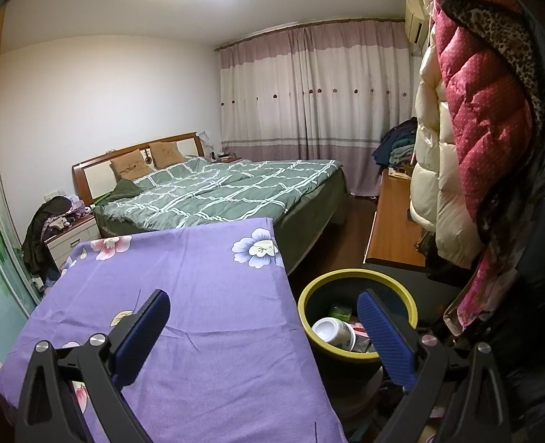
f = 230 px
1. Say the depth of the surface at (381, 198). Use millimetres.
1254 millimetres.
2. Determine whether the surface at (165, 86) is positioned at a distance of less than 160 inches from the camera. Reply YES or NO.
YES.
